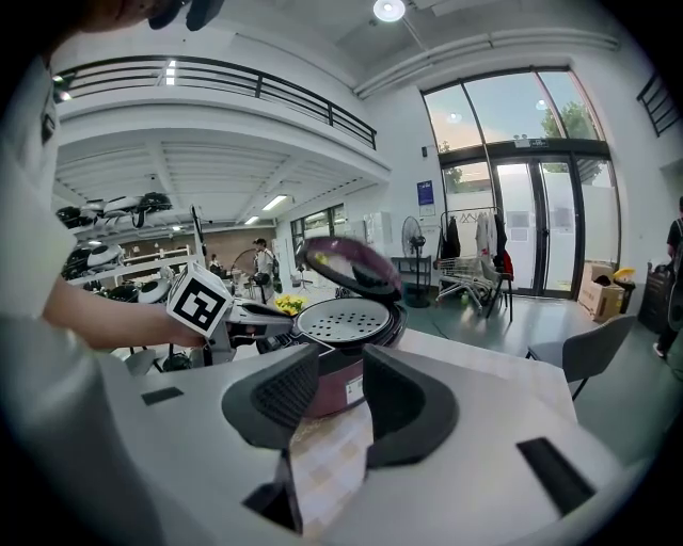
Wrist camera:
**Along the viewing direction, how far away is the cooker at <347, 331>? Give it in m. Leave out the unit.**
0.394

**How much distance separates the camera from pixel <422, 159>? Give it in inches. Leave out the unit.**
102.8

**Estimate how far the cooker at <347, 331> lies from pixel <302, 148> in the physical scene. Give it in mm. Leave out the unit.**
2216

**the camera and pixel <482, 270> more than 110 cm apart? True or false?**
True

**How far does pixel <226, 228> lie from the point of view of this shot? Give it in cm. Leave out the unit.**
458.2

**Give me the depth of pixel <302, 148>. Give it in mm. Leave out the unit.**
1749

